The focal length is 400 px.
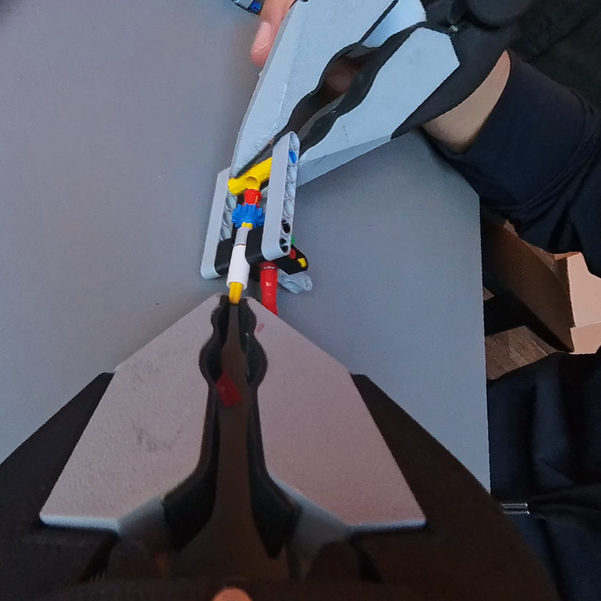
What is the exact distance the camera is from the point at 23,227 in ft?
0.394

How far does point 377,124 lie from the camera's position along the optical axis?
7.20 inches

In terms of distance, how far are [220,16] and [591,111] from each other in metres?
0.311

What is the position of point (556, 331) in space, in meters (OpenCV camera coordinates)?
(0.284, 0.042, 0.514)

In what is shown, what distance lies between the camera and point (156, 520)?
0.196 feet

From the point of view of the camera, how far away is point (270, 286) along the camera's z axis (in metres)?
0.165

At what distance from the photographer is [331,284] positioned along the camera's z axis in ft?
0.728

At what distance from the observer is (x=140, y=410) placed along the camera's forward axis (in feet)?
0.257

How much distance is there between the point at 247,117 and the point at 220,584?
163 mm

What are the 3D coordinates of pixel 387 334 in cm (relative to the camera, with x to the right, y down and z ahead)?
(4.7, 2.2, 24.2)

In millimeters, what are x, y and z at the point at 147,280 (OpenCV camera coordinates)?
(-60, -7, 145)

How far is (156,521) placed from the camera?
2.36 inches

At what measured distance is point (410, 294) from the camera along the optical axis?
275 mm

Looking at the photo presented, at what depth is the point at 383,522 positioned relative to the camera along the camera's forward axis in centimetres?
6.4
